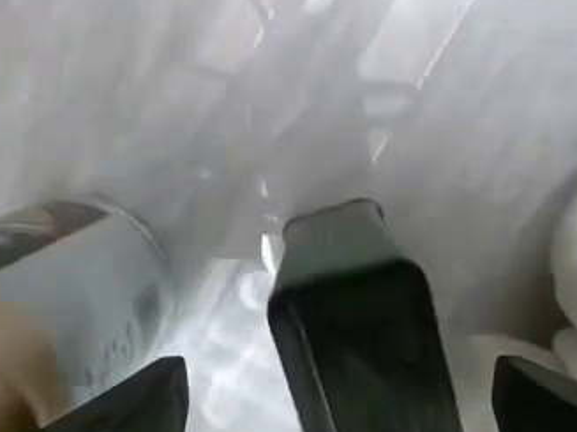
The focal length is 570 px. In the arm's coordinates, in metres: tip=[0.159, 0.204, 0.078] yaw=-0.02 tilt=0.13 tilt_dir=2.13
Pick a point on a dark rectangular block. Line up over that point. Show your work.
Dark rectangular block: at (371, 387)
Going straight down, the gripper lands at: (348, 377)
Gap right in the image ~ 0.004 m
Gap up in the image ~ -0.002 m
Image right, in the arm's axes = (cos(yaw), sin(yaw)) = (cos(-0.02), sin(-0.02)) = (1.000, -0.020)
Image up, in the arm's axes = (-sin(yaw), cos(yaw)) = (0.020, 1.000)
Move = gap right * image right + gap up * image up = 0.004 * (1.000, -0.020) + (-0.002) * (0.020, 1.000) = (0.004, -0.002) m
Goal = tip + move = (0.159, 0.204) + (0.004, -0.002) = (0.163, 0.202) m
Length of the move = sqrt(0.004**2 + (-0.002)**2) = 0.004 m
Lined up already (within 0.02 m)? 0.004 < 0.02, so yes
